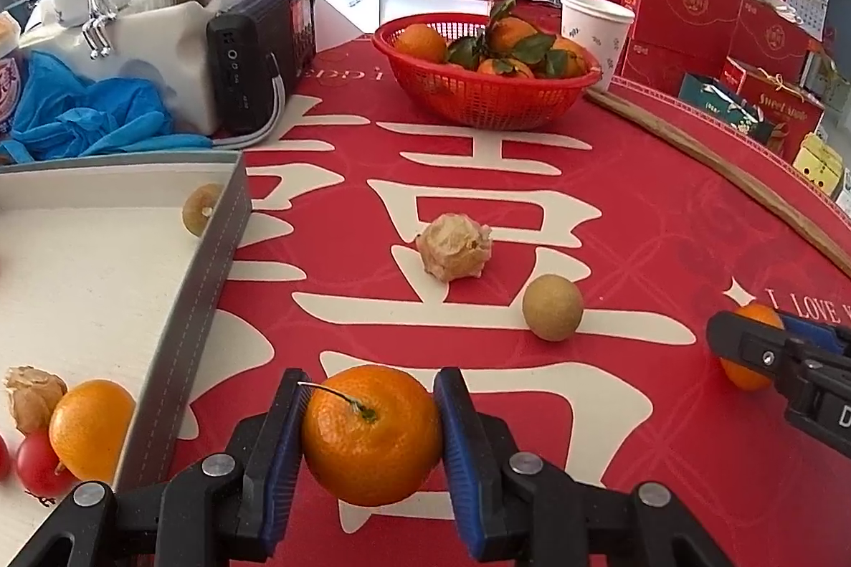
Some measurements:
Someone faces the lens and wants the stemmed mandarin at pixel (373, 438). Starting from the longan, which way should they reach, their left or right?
right
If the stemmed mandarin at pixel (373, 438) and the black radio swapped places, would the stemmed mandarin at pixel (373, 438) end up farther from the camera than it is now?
yes
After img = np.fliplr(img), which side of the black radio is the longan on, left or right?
left
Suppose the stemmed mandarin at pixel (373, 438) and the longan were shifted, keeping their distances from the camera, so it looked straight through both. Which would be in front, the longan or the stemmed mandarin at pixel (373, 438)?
the stemmed mandarin
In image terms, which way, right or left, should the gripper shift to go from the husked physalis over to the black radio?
left
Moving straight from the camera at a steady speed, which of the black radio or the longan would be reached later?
the black radio
